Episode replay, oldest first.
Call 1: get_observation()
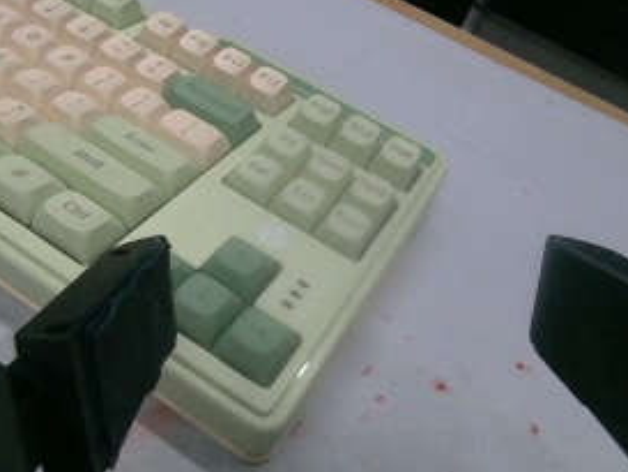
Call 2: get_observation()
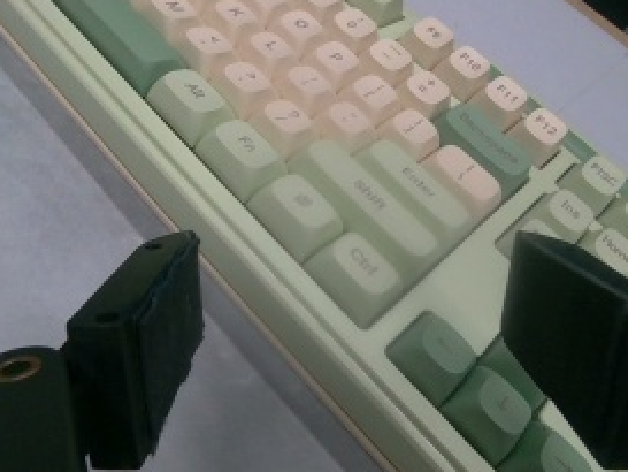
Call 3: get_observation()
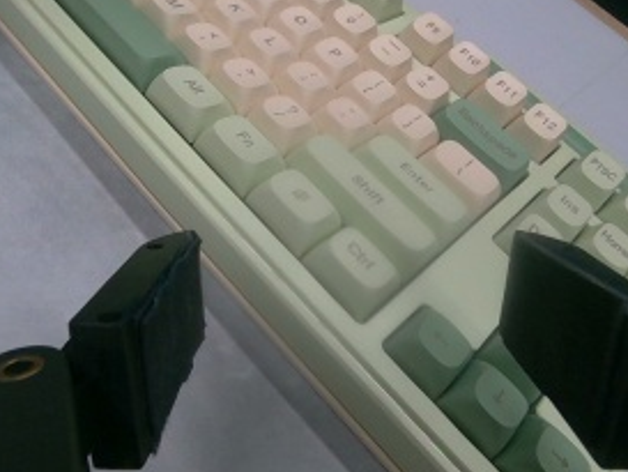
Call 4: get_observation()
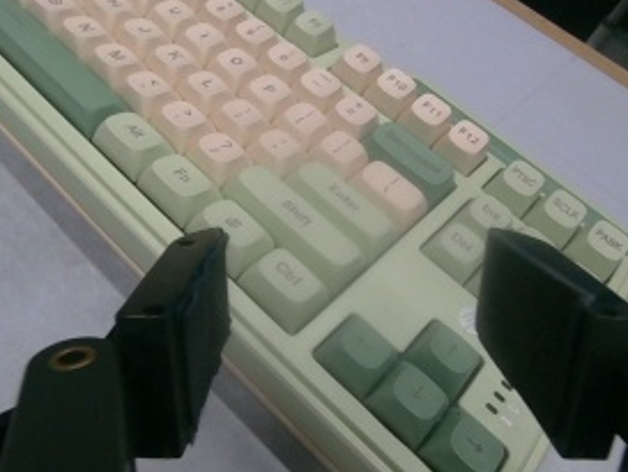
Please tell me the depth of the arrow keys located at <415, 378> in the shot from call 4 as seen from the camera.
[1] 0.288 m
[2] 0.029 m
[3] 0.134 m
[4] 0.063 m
3
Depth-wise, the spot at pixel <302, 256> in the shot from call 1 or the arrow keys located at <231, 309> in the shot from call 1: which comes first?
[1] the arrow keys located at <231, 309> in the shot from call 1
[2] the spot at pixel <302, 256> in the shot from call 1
1
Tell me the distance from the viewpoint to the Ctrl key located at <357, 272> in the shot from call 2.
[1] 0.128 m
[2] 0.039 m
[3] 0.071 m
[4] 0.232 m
1
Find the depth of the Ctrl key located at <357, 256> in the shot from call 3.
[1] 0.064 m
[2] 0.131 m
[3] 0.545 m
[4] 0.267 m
2
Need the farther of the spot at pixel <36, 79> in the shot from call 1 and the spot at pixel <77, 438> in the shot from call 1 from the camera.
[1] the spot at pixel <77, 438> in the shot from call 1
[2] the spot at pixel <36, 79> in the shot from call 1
2
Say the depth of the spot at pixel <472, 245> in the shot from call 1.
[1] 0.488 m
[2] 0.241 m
2
